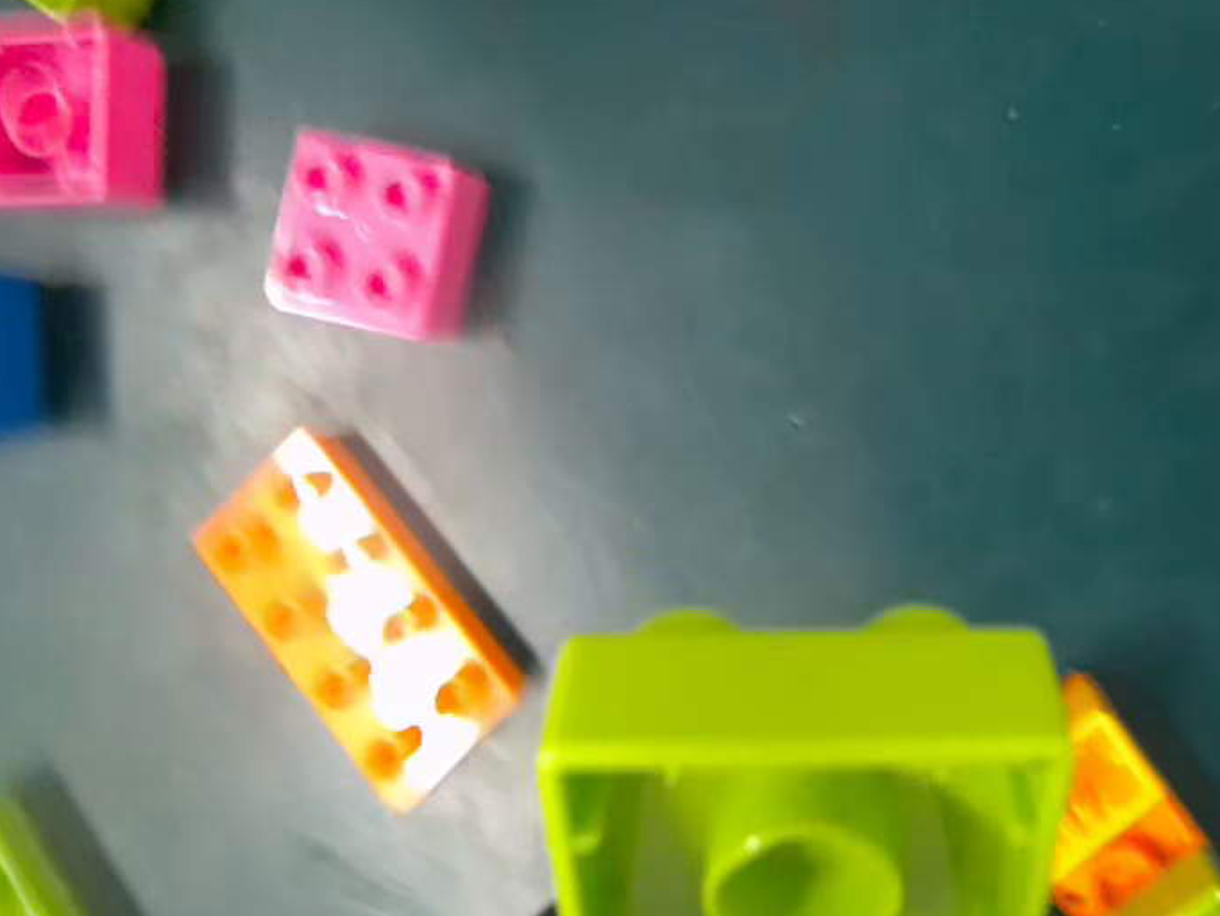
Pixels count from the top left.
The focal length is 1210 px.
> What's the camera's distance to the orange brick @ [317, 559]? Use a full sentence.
Along the camera's viewing axis, the orange brick @ [317, 559] is 239 mm out.
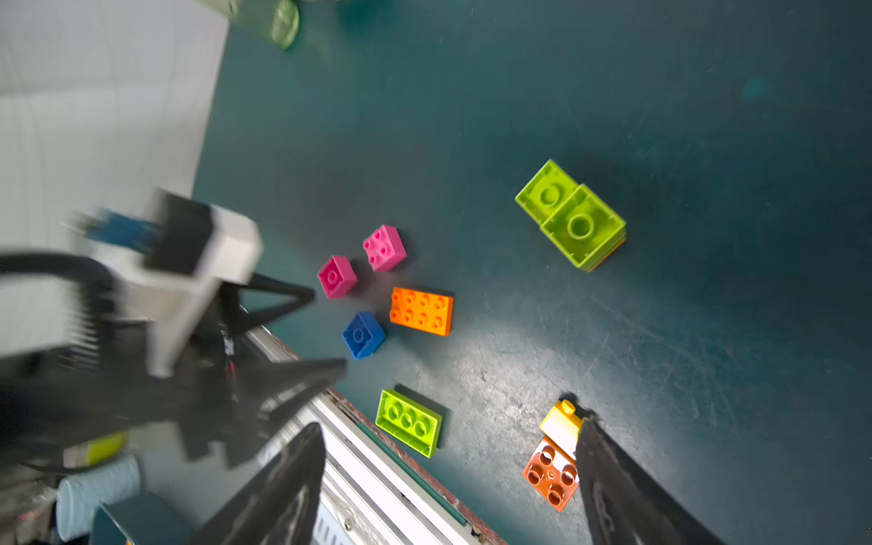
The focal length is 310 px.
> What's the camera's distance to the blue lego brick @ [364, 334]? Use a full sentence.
Along the camera's viewing axis, the blue lego brick @ [364, 334] is 306 mm out.
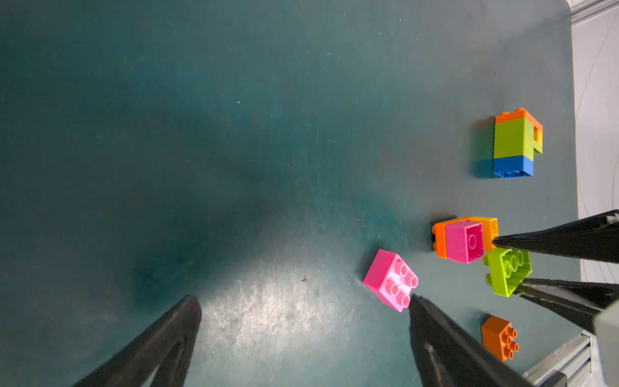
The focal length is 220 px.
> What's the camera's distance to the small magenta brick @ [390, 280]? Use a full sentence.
Along the camera's viewing axis, the small magenta brick @ [390, 280] is 165 mm out.
